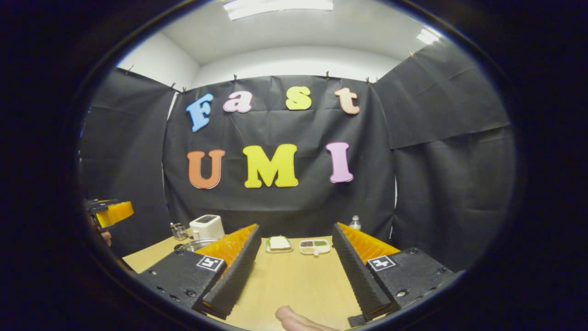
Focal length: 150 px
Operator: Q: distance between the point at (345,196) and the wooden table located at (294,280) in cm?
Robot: Roughly 74.3cm.
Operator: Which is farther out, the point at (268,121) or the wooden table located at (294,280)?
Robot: The point at (268,121).
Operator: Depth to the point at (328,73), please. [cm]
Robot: Roughly 110.0cm.
